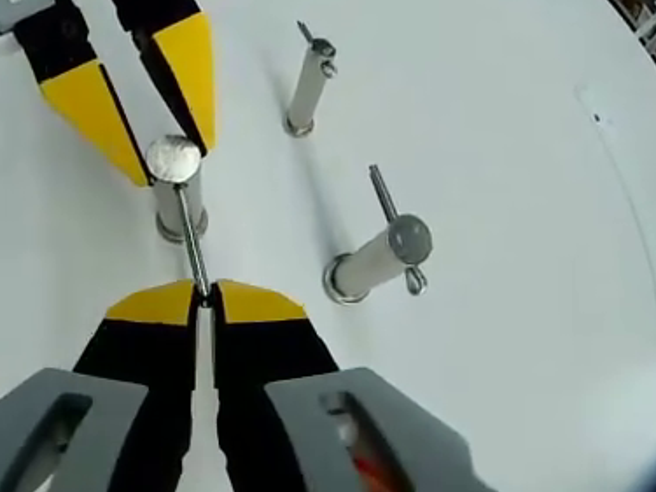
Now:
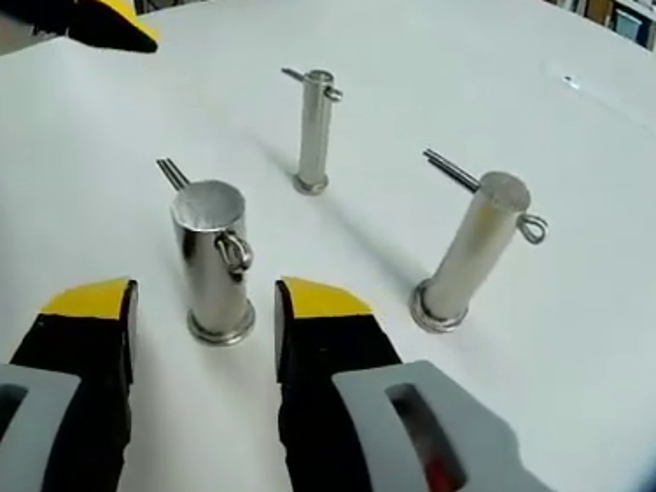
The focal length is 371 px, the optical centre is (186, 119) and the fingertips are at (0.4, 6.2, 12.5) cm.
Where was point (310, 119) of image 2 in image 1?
[305, 82]
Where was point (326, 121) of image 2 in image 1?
[318, 88]
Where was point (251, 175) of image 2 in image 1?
[250, 96]
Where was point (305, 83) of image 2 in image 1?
[309, 47]
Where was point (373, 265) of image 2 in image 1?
[314, 221]
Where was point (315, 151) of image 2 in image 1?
[304, 105]
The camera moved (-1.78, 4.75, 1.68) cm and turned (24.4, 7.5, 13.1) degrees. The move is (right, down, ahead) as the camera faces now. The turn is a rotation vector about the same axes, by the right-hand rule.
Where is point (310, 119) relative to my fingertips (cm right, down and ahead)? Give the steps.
Match in image 1: (305, 82)
Lens distortion: small
Corrected for the turn = (305, 82) rotated by (-24.4, -7.5, -13.1) degrees = (263, 221)
Shift in y = 221 − 119 = 102 px
Pixels from centre = 221 − 119 = 102 px
Depth = (focal length × move down − pixels from centre × move ahead) ÷ shift = (371 × 4.75 − 102 × 1.68) ÷ 102 = (1762.25 − 171.36) ÷ 102 = 1590.89 ÷ 102 = 15.6 cm
Right of the camera ≈ 5.4 cm
Down from the camera ≈ 0.0 cm
From the fingertips = (right, down, depth) − fingertips = (5.4, 0.0, 15.6) − (0.4, 6.2, 12.5) = (5.0, -6.2, 3.1) cm
Between the fingers? no
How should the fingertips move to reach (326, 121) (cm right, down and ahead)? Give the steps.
Match in image 1: (318, 88)
Lens distortion: small
Corrected for the turn = (318, 88) rotated by (-24.4, -7.5, -13.1) degrees = (277, 223)
Shift in y = 223 − 121 = 102 px
Pixels from centre = 223 − 119 = 104 px
Depth = (focal length × move down − pixels from centre × move ahead) ÷ shift = (371 × 4.75 − 104 × 1.68) ÷ 102 = (1762.25 − 174.72) ÷ 102 = 1587.53 ÷ 102 = 15.6 cm
Right of the camera ≈ 6.1 cm
Down from the camera ≈ 0.1 cm
From the fingertips = (right, down, depth) − fingertips = (6.1, 0.1, 15.6) − (0.4, 6.2, 12.5) = (5.7, -6.1, 3.1) cm
Between the fingers? no
